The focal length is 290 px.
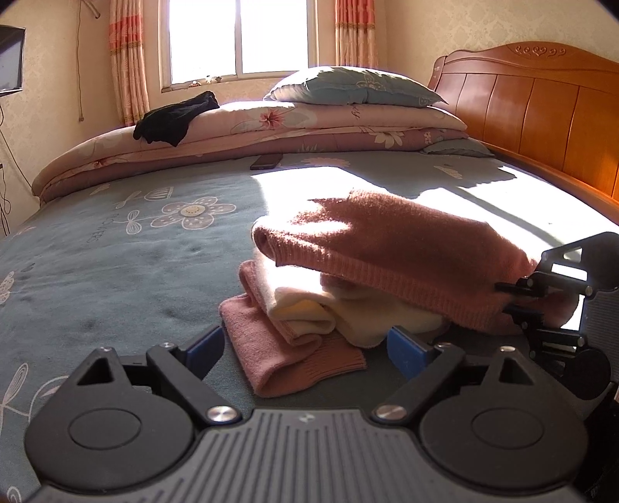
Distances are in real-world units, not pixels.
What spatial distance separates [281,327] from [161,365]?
176 millimetres

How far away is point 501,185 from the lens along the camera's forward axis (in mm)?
731

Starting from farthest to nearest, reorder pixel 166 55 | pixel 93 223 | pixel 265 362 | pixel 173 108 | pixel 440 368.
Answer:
pixel 166 55
pixel 173 108
pixel 93 223
pixel 265 362
pixel 440 368

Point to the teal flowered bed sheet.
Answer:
(116, 271)

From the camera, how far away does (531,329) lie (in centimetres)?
18.4

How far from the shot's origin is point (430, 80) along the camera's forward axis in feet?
5.128

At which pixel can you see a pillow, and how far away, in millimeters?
(348, 85), 906 millimeters

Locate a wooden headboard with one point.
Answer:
(542, 116)

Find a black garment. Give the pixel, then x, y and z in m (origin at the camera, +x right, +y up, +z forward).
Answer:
(174,120), at (-0.440, 0.471, 0.810)

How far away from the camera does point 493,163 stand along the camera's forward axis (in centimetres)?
100.9

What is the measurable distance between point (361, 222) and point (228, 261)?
0.225 metres

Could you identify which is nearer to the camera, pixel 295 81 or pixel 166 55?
pixel 295 81

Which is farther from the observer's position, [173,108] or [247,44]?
[247,44]

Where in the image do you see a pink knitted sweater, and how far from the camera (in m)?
(406,248), 0.222 m

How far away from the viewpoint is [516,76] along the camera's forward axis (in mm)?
881

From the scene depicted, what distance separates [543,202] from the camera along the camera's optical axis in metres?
0.633

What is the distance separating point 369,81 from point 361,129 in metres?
0.202

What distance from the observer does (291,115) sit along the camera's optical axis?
0.939 meters

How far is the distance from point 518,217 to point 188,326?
681mm

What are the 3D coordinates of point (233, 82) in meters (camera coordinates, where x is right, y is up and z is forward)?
(-0.637, 1.548, 2.102)

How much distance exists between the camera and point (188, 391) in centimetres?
6.6

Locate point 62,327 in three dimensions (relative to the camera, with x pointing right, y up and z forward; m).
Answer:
(-0.316, -0.086, 0.266)

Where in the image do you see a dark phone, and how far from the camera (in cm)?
(266, 161), 87.5 cm
